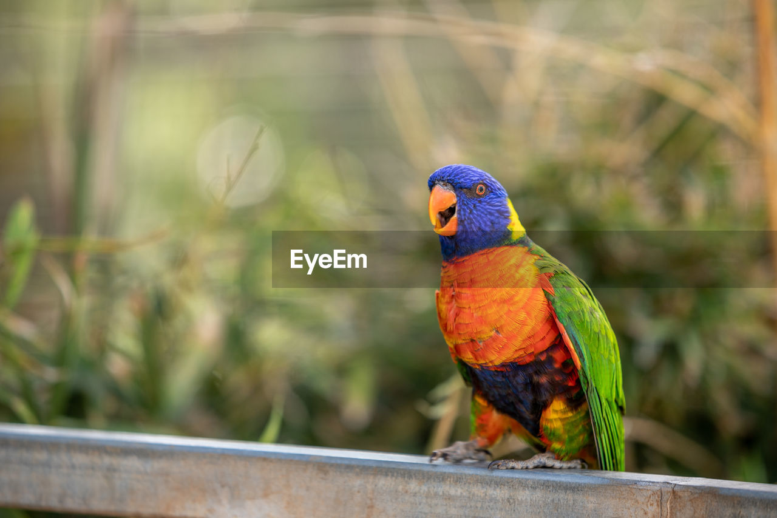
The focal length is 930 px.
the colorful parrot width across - 8.2 cm
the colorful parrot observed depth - 48.8 cm
